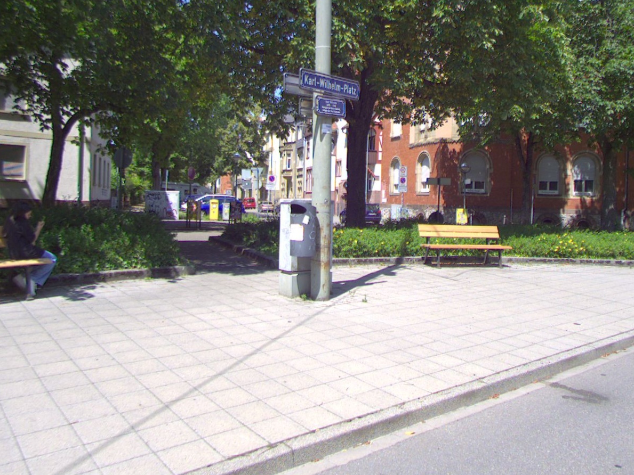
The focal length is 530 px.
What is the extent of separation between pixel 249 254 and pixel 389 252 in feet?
10.3

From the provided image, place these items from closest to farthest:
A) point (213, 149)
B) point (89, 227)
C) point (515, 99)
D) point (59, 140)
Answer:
point (89, 227) < point (515, 99) < point (59, 140) < point (213, 149)

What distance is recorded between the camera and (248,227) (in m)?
14.6

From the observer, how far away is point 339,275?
30.4 ft

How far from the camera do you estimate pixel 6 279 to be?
6.76 meters

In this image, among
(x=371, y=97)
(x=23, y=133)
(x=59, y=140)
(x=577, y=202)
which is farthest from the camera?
(x=577, y=202)

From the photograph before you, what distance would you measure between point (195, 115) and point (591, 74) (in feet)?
56.6

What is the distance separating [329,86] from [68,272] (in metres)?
4.42

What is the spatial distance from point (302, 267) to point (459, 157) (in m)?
26.6

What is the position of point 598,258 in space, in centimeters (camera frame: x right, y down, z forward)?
(673, 46, 1260)

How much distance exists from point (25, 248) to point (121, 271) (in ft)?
5.44

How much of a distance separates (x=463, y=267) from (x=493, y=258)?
5.04 ft

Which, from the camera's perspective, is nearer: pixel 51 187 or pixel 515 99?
pixel 515 99

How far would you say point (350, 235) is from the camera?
11.1 metres

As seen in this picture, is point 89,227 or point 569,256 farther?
point 569,256

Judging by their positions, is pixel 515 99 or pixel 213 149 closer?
pixel 515 99

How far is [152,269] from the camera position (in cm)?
820

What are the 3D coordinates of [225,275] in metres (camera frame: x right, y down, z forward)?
(-1.48, 0.59, 8.68)

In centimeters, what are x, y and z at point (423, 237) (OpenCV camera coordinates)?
(240, 1, 1194)

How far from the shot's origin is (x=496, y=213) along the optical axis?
31.9 metres

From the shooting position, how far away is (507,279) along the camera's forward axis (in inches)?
380

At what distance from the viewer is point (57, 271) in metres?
7.41

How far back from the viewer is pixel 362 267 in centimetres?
1018
